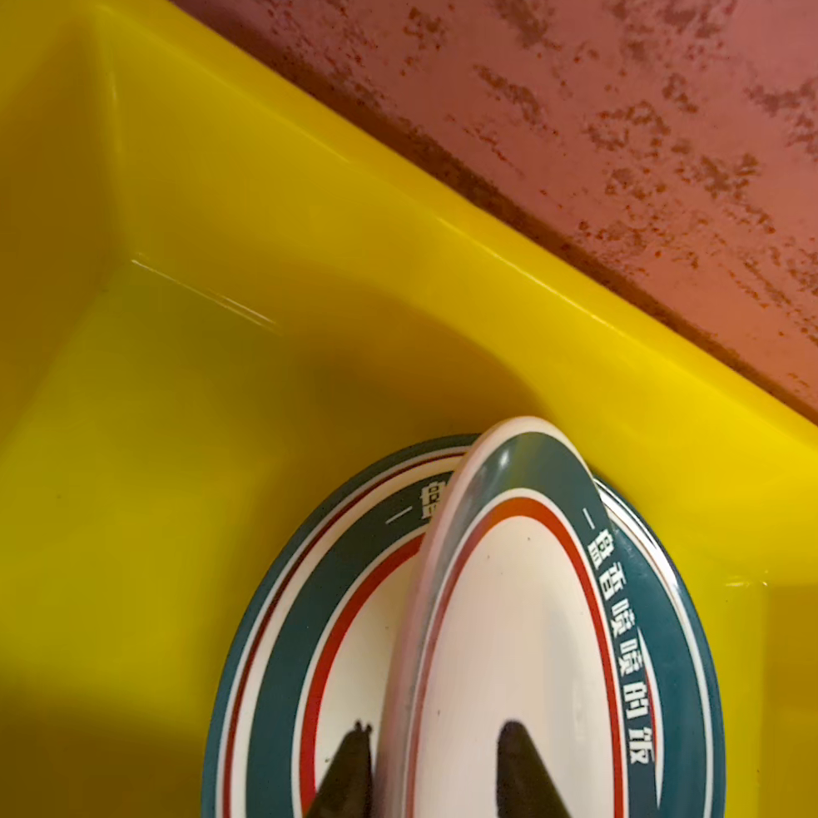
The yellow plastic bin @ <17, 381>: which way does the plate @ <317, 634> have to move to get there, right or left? left
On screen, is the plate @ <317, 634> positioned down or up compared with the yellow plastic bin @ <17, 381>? down
